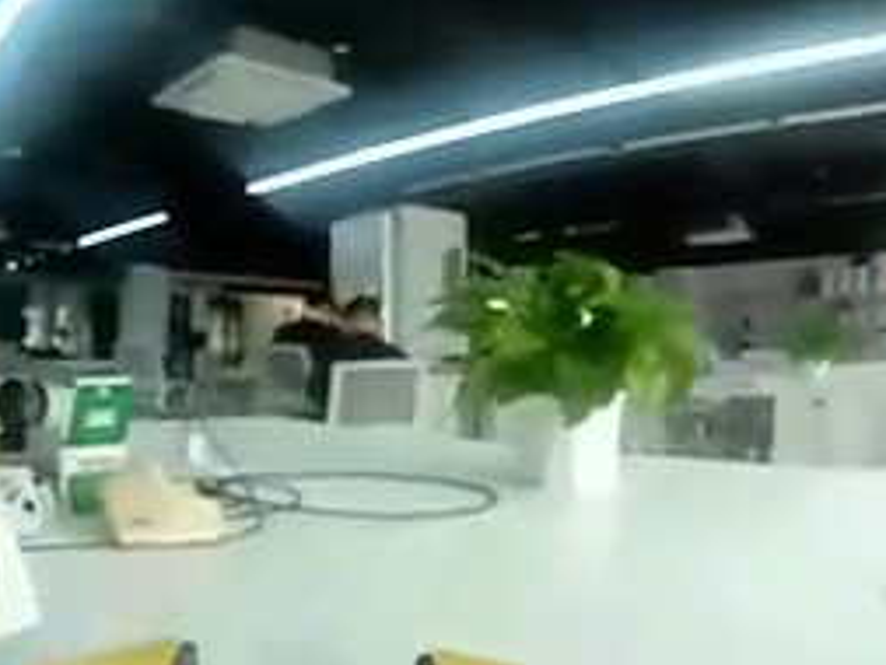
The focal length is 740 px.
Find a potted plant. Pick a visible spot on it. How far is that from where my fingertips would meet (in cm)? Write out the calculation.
Where the fingertips would meet: pixel (397, 605), depth ≈ 12.8 cm
Potted plant: pixel (569, 337), depth ≈ 84.7 cm
Ahead = object depth - fingertip depth = 84.7 - 12.8 = 71.9 cm
Right of the fingertips ≈ 26.4 cm
Down from the fingertips ≈ -1.4 cm
Distance = √(ahead² + right² + down²) = √(71.9² + 26.4² + (-1.4)²) = 76.6 cm
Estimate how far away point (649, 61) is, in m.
3.58
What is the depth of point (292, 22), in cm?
352.9
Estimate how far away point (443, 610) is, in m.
0.49
